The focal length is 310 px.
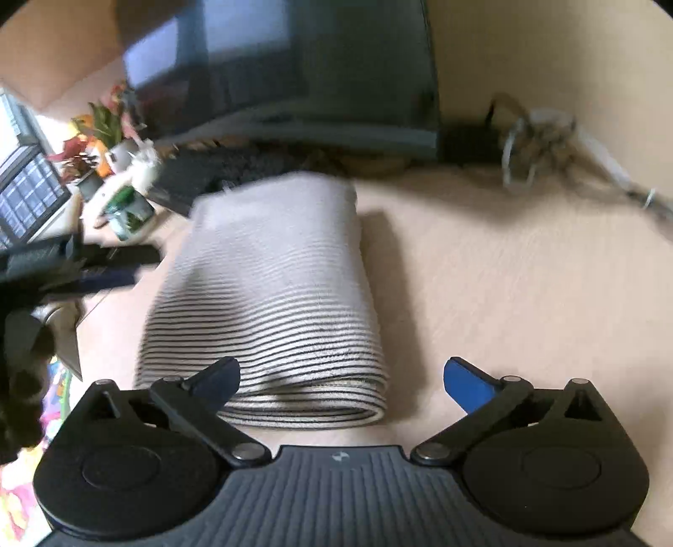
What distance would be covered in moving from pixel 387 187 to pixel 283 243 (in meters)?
0.181

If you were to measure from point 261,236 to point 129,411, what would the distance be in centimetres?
16.1

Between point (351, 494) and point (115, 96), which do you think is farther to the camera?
point (115, 96)

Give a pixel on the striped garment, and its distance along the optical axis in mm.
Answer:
(269,295), 179 mm

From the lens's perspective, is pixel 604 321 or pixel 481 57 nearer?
pixel 604 321

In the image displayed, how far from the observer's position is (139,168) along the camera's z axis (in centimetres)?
55.1

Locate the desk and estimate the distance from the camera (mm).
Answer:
(505, 286), 213 mm

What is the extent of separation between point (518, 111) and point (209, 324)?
37.7 centimetres

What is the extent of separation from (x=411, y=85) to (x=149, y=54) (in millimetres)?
492

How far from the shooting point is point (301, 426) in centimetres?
17.3

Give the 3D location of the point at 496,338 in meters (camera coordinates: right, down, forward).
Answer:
(0.101, 0.034, 0.189)

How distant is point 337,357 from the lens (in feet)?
0.498

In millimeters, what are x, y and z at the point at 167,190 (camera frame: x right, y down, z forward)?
(-290, -157, 446)

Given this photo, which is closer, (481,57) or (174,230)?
(481,57)

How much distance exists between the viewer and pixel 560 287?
197 millimetres

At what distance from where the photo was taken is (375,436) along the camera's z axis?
0.551ft

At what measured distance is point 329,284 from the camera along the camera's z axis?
17.7 cm

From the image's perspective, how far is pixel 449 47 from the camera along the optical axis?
28.2 cm

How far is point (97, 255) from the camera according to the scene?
0.133 m
